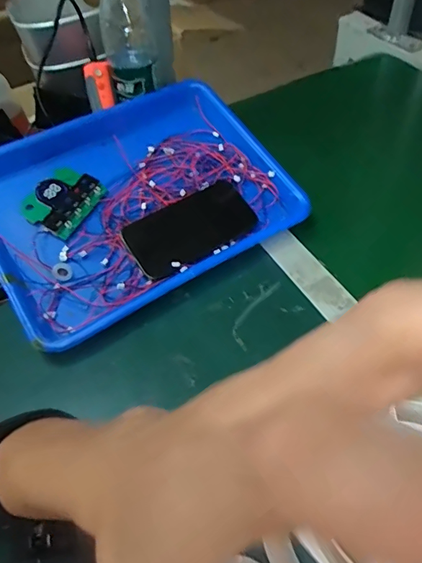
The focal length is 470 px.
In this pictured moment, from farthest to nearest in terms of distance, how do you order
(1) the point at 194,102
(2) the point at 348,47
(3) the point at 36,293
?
(2) the point at 348,47 → (1) the point at 194,102 → (3) the point at 36,293

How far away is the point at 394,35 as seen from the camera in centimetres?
80.6

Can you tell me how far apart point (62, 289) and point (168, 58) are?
33.0 centimetres

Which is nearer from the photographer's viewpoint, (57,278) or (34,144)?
(57,278)

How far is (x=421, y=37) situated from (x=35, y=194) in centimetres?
68.6

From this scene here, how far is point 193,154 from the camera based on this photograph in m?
0.57

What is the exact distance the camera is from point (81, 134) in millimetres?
559

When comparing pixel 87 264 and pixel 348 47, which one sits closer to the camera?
pixel 87 264

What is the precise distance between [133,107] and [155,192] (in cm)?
11.4

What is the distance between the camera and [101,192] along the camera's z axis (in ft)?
1.76

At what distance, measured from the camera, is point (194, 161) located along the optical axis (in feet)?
1.86

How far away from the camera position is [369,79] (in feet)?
2.75

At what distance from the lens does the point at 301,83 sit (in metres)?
0.81

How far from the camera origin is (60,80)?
2.039 ft

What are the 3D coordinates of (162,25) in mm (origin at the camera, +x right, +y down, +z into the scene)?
(-59, -309, 574)

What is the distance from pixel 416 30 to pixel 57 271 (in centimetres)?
71.3

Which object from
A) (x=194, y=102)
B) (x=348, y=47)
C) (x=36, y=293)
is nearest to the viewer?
(x=36, y=293)

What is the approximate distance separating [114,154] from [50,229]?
0.14 metres

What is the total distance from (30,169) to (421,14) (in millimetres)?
670

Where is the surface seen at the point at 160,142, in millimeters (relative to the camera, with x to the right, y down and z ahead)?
(-63, -173, 588)

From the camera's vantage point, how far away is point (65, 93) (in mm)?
630

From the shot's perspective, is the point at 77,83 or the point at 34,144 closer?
the point at 34,144

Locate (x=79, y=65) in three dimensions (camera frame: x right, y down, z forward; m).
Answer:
(-0.173, -0.283, 0.619)
